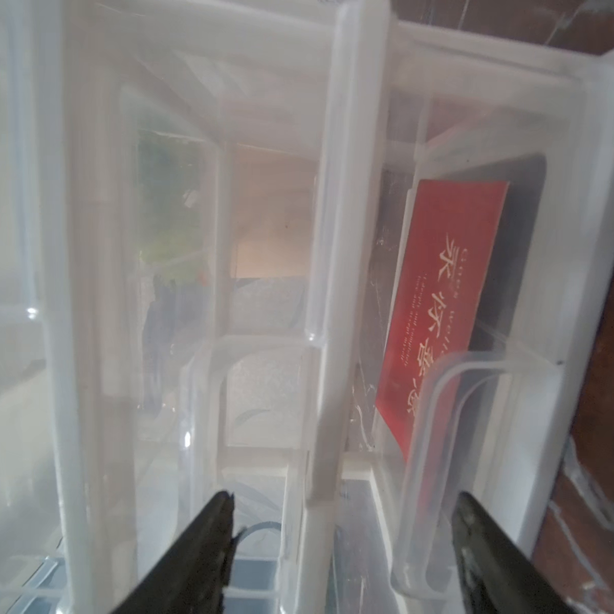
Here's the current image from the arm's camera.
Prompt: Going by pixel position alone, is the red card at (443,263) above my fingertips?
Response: Yes.

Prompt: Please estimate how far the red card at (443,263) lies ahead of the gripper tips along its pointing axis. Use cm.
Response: Around 8.1 cm forward.

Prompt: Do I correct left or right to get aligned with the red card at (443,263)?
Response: Right.

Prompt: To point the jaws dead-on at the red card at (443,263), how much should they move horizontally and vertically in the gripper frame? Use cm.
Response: Shift 4.5 cm right and 3.7 cm up.

